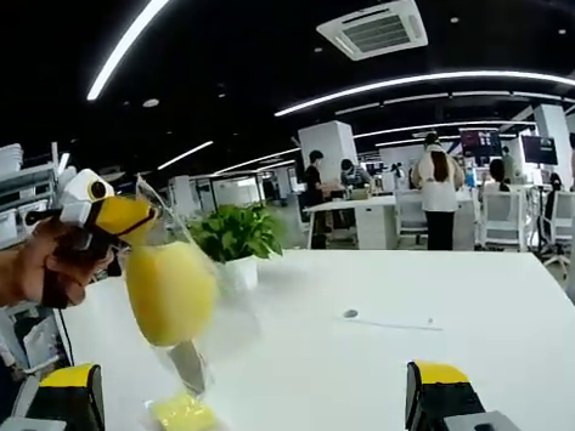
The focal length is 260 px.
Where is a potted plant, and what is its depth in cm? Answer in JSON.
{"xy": [235, 234], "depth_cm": 86.3}
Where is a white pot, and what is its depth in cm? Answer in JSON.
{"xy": [241, 271], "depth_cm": 90.7}
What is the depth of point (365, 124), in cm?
565.8
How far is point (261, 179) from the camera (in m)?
5.803
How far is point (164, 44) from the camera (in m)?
1.797
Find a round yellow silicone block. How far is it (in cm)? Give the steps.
Location: (170, 278)
Opposite edges: (164, 245), (183, 342)
Span in pixels = sqrt((183 - 164)^2 + (342 - 245)^2) = 99 px
Real span: about 6.2 cm
Depth = focal length * real span / span in pixels = 260 * 6.2 / 99 = 16.3 cm
